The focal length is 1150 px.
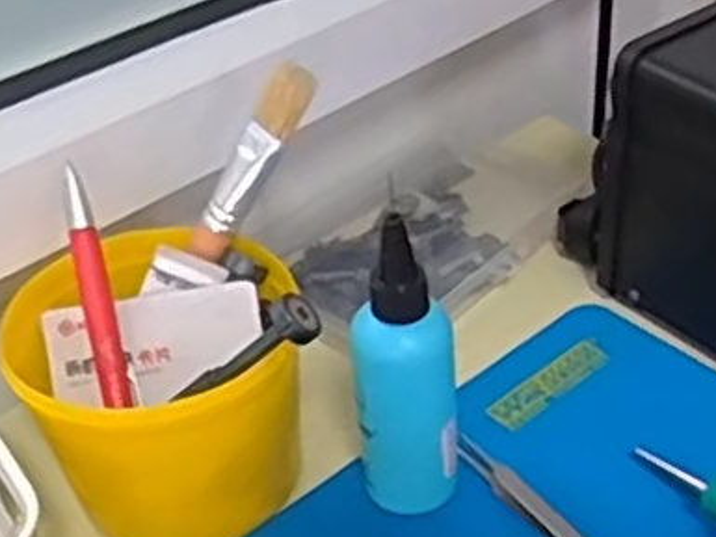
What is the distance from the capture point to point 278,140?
1.519 feet

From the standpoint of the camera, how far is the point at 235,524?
472mm

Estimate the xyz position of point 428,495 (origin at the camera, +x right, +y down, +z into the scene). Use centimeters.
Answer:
(3.0, 9.4, 47.1)

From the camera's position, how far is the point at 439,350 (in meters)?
0.442

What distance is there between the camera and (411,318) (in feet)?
1.412

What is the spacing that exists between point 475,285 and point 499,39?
0.621 ft

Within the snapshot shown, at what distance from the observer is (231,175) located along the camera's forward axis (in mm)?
475

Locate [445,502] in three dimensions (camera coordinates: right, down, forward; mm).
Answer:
(37, 98, 474)

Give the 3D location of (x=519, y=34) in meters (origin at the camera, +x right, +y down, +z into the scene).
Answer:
(0.101, -0.143, 0.712)

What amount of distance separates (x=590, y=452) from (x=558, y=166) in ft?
0.743

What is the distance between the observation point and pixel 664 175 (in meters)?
0.504

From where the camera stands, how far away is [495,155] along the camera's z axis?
681mm

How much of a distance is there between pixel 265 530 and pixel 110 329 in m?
0.102

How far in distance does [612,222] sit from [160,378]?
223 millimetres

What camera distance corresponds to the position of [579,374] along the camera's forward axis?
53.9 centimetres

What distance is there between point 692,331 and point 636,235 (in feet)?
0.181

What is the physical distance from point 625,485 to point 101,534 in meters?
0.218

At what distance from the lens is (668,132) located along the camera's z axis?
49.4 cm
